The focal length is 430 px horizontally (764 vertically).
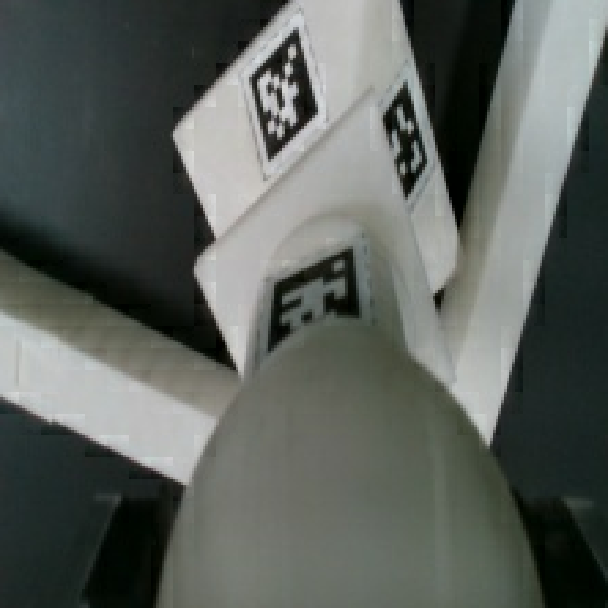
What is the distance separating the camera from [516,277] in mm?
162

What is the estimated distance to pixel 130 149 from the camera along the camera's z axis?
0.19 m

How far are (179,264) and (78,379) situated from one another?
0.159 feet

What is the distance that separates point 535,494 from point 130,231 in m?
0.21

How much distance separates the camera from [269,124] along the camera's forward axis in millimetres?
141

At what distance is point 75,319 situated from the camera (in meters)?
0.18

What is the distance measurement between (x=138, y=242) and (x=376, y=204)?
116mm

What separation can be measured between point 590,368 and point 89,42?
0.24 m

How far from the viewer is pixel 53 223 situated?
0.19m

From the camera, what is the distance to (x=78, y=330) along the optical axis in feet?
0.60

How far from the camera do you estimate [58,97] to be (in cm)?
18.4

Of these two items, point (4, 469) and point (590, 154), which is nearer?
point (590, 154)

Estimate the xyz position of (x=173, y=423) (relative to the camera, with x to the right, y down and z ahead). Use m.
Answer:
(-0.053, 0.027, 0.178)

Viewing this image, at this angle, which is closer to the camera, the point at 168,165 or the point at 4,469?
the point at 168,165

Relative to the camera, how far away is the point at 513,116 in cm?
15.9

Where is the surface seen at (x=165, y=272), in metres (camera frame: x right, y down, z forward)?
(-0.063, -0.008, 0.197)

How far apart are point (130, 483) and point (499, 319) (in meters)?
0.18

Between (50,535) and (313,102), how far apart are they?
0.615 ft

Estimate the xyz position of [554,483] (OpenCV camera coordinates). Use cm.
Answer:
(12.4, 5.0, 21.4)

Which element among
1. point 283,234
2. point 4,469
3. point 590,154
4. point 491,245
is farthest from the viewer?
point 4,469

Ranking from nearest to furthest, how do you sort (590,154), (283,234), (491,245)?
(283,234) < (491,245) < (590,154)

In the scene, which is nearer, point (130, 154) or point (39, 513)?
point (130, 154)

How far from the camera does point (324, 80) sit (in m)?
0.14
